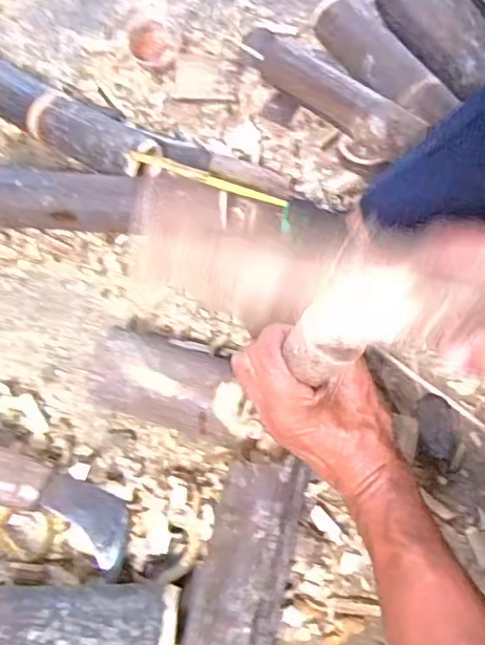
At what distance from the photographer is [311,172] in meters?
0.715

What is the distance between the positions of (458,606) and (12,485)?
375 mm

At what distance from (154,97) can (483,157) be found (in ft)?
1.496

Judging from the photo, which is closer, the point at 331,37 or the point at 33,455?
the point at 33,455

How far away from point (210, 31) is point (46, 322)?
45.6cm

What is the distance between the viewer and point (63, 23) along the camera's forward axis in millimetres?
794

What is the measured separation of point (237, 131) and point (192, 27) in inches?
7.30

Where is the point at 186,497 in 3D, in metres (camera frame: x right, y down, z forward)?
(-0.048, 0.157, 0.547)

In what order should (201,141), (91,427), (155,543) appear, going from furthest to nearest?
(201,141), (91,427), (155,543)

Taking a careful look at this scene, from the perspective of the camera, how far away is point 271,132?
2.400 feet

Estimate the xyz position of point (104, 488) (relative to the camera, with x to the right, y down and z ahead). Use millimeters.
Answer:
(-122, 148, 551)

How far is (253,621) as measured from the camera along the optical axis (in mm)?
455

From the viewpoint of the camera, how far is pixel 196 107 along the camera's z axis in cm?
74.6

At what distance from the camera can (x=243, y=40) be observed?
786 mm

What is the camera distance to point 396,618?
0.336m

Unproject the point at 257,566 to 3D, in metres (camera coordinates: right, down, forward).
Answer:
(0.014, 0.186, 0.462)

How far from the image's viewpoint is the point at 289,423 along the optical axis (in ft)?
1.280

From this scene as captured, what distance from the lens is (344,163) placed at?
27.98 inches

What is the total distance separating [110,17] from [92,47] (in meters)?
0.057

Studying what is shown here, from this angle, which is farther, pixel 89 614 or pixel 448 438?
pixel 448 438

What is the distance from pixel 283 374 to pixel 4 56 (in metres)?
0.631

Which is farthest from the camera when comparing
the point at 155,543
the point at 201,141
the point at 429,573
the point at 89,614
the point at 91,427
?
the point at 201,141

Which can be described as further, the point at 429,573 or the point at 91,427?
the point at 91,427
